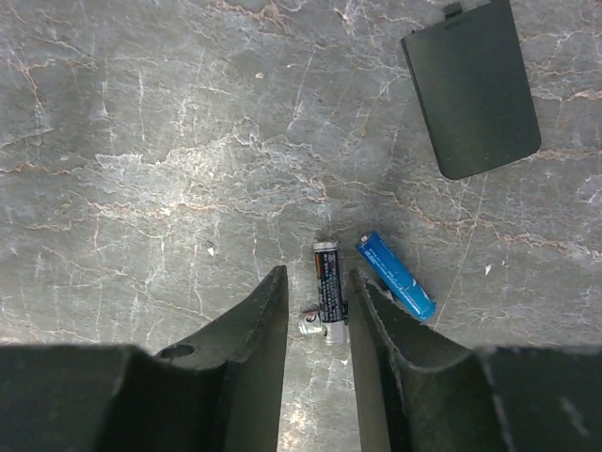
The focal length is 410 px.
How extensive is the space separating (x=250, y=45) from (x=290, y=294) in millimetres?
102

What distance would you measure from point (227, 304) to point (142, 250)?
4.4 centimetres

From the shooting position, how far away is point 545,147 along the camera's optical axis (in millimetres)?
151

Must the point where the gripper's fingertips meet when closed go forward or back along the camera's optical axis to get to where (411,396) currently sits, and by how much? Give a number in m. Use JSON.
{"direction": "back", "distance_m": 0.101}

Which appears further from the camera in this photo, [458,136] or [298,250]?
[298,250]

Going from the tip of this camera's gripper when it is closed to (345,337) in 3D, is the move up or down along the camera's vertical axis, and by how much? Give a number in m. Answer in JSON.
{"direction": "down", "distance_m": 0.033}

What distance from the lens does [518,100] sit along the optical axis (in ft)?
0.470

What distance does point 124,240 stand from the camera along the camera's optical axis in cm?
18.3

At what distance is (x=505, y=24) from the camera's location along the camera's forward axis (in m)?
0.137

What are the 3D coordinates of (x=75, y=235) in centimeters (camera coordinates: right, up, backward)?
(-9.9, -0.4, -18.5)

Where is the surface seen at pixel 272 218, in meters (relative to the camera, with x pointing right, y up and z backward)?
(-0.012, 0.003, -0.172)

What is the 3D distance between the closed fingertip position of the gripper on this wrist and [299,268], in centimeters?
2.8

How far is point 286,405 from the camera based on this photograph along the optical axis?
0.644ft

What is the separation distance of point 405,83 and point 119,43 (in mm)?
111

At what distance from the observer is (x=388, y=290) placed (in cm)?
17.2

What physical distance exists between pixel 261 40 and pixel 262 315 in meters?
0.107

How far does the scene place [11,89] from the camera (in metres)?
0.170

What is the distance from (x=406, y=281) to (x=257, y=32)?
0.112m

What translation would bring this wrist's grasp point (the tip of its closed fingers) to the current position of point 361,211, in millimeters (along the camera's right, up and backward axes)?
(19, 23, -17)

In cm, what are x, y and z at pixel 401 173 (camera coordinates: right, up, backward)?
(4.0, 2.1, -16.0)

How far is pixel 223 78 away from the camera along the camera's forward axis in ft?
0.521

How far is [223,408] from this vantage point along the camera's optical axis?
0.175 feet

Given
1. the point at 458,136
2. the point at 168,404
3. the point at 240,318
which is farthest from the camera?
the point at 458,136

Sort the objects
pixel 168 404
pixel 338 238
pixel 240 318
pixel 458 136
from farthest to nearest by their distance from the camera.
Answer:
1. pixel 338 238
2. pixel 458 136
3. pixel 240 318
4. pixel 168 404

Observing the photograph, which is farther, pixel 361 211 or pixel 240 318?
pixel 361 211

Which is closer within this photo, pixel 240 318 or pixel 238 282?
pixel 240 318

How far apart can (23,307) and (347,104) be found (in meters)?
0.177
